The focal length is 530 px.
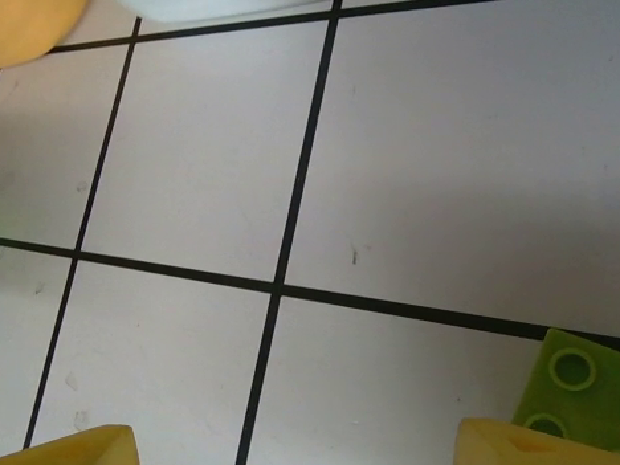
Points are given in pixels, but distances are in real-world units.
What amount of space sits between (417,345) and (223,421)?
0.226 ft

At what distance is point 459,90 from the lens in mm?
163

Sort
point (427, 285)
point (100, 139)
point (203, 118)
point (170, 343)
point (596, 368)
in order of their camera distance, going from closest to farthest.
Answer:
point (596, 368) → point (427, 285) → point (170, 343) → point (203, 118) → point (100, 139)

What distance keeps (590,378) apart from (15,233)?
0.776 ft

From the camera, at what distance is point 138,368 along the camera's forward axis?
0.19 meters

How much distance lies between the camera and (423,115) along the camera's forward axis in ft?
0.54

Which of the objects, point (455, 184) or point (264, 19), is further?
point (264, 19)

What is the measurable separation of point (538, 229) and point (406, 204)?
0.123 feet

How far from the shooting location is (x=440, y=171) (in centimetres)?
15.9

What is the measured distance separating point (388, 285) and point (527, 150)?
2.13 inches

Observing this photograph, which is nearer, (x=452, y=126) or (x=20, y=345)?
(x=452, y=126)

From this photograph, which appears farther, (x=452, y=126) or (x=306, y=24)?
(x=306, y=24)

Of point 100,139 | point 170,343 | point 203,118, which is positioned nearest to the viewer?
point 170,343

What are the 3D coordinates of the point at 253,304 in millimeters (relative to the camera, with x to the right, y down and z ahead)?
(-19, 24, 174)

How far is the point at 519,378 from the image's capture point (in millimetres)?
135

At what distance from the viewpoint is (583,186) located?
0.464 feet

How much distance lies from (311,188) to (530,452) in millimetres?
115

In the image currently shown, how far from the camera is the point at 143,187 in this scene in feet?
0.69

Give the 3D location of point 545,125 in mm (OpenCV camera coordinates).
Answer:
(65, -30, 150)

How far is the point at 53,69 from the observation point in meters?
0.26

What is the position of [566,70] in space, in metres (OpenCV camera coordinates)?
(0.071, -0.045, 0.151)

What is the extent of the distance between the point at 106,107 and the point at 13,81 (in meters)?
0.08

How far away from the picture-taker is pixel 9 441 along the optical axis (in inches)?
8.12
